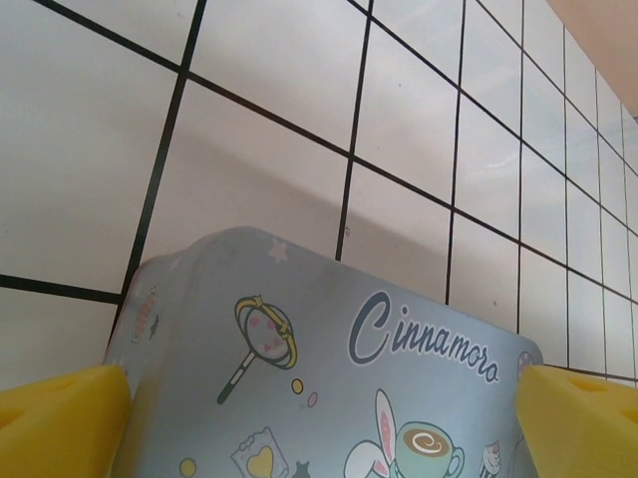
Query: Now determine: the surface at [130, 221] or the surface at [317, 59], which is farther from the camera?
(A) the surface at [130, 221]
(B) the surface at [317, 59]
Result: B
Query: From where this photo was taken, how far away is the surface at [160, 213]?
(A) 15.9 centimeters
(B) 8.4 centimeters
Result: A
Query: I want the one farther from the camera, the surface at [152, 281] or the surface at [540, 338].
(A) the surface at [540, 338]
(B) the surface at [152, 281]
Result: A
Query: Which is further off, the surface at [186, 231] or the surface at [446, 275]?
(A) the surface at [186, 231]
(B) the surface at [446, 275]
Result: B
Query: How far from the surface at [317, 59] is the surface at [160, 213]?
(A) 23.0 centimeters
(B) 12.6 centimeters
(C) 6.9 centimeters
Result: B
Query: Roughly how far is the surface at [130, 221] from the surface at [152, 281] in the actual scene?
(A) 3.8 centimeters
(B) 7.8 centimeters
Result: A
